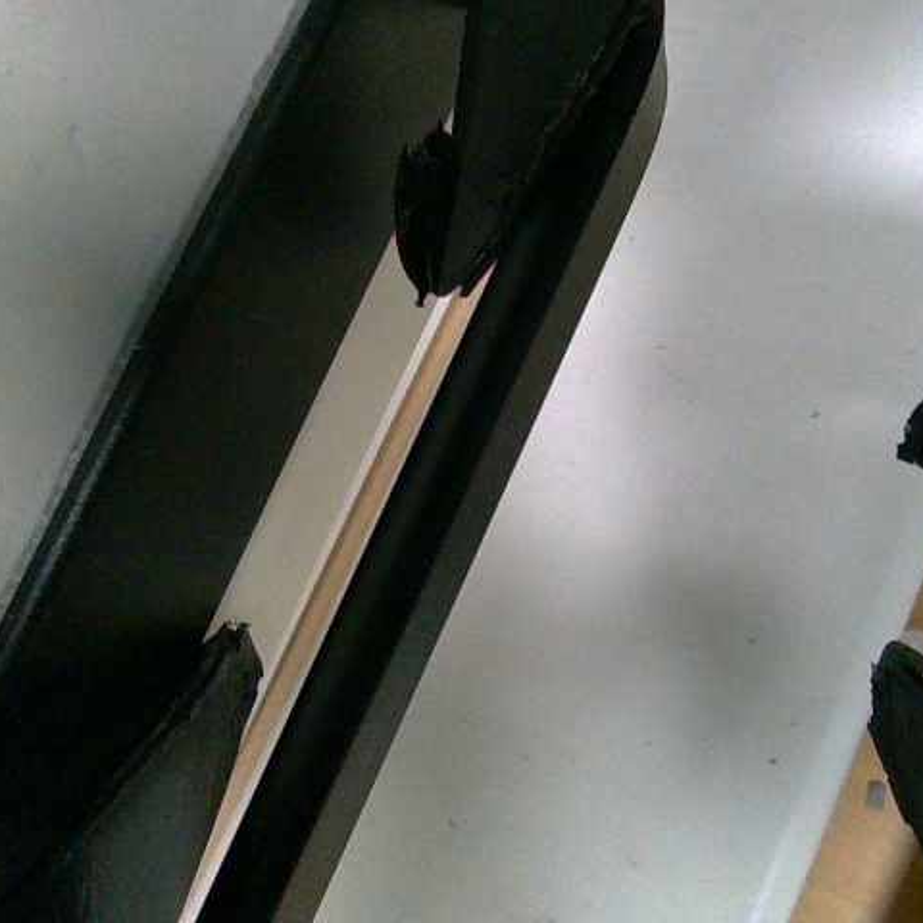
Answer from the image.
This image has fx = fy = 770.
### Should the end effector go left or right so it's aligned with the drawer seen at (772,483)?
Right, judging by the image.

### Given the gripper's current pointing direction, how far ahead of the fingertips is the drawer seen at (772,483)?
Approximately 111 millimeters.

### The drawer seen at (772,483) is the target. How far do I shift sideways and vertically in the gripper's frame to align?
Move 74 millimeters right and 43 millimeters down.

